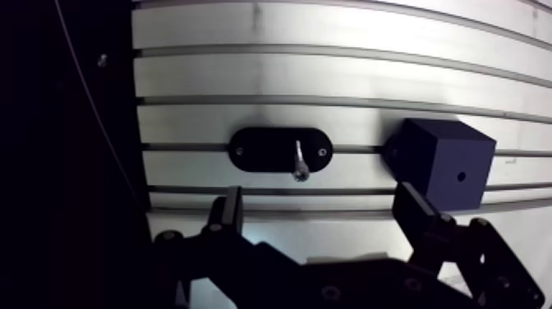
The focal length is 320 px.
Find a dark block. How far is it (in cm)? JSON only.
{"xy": [439, 160], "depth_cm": 25.0}
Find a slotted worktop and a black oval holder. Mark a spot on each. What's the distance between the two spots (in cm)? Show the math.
Slotted worktop: pixel (328, 73), depth ≈ 29.3 cm
Black oval holder: pixel (275, 149), depth ≈ 30.5 cm
Difference in the image plane ≈ 9.0 cm
Depth difference = 30.5 - 29.3 = 1.2 cm
Total distance = √(difference in the image plane² + depth difference²) = √(9.0² + 1.2²) = 9.1 cm
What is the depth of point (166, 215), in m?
0.34
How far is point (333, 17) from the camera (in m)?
0.27
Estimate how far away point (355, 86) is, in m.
0.30
